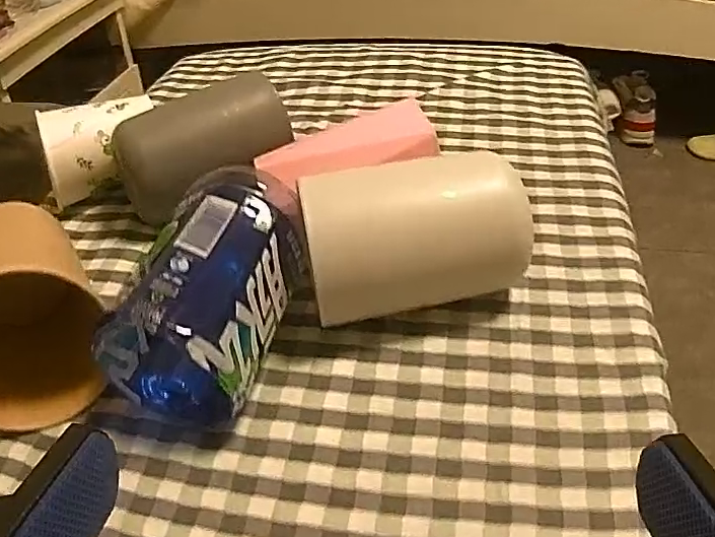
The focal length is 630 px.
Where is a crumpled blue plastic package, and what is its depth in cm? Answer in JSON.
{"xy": [204, 312], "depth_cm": 23.6}
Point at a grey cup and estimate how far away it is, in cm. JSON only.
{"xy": [199, 144], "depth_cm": 34.9}
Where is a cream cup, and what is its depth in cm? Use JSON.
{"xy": [417, 236], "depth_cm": 27.0}
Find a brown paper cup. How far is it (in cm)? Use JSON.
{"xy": [16, 327], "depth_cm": 30.2}
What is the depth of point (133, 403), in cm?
26.8
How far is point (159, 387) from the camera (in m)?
0.238
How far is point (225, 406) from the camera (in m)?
0.239
